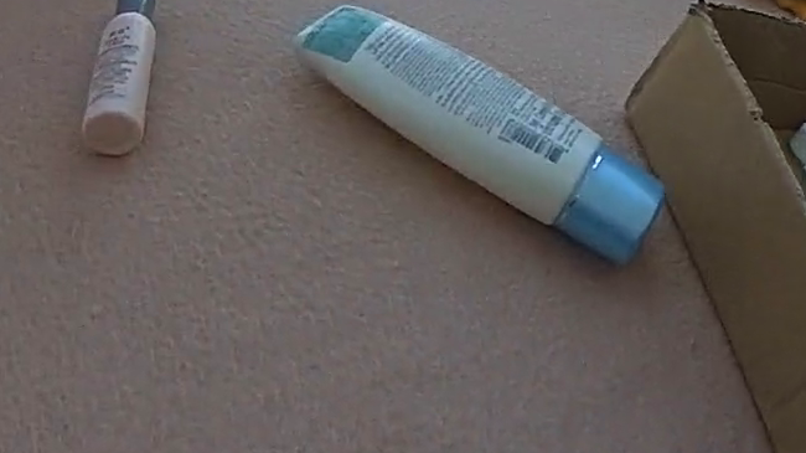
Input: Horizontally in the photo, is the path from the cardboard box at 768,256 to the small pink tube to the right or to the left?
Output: left
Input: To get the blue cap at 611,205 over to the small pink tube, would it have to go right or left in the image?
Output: left
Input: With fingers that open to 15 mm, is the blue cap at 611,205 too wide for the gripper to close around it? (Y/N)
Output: Y
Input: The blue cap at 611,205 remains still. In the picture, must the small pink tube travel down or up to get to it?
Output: down
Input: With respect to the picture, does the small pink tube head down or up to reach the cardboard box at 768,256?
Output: down
